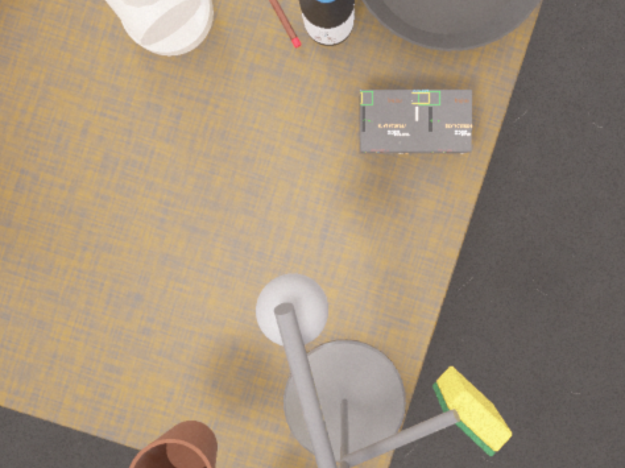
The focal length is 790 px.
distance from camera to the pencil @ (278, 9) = 0.931 m.
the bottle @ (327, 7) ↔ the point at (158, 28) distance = 0.179 m.
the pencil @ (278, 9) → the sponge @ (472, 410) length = 0.509 m.
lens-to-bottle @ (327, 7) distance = 0.781 m.
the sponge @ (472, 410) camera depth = 0.722 m.
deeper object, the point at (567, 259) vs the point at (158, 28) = The point at (567, 259).
